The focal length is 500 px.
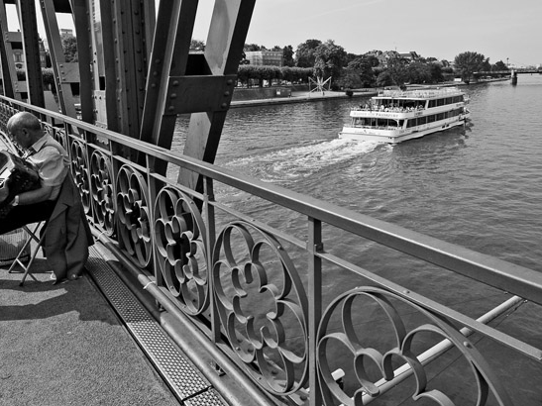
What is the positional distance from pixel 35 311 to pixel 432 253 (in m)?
2.94

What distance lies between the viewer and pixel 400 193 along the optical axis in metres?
27.5

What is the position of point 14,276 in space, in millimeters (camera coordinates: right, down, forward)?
(-2067, 595, 3901)

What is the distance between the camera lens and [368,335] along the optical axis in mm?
11302

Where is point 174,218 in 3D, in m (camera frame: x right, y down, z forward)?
(-0.55, 0.09, 2.85)

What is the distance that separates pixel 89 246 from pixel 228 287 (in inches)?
326

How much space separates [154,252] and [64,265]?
1.00 m

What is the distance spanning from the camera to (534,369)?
34.7 feet

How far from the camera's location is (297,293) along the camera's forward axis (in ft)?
6.17

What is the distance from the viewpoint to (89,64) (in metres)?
4.49

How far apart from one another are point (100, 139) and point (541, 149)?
43.1 m

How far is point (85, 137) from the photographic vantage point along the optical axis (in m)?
4.65

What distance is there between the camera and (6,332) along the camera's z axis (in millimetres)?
3065

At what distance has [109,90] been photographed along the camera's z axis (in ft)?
13.2

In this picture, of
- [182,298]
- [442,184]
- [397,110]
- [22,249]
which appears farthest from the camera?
[397,110]

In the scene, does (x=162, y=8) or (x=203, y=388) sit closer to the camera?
(x=203, y=388)

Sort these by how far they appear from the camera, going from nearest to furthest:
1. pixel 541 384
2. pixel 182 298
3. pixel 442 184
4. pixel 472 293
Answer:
pixel 182 298 < pixel 541 384 < pixel 472 293 < pixel 442 184

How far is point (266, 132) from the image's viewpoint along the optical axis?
1826 inches

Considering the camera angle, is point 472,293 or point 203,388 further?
point 472,293

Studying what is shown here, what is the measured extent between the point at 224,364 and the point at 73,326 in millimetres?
1223

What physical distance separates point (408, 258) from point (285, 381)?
15483 millimetres

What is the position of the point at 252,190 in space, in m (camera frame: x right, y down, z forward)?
(-0.08, -0.05, 2.04)
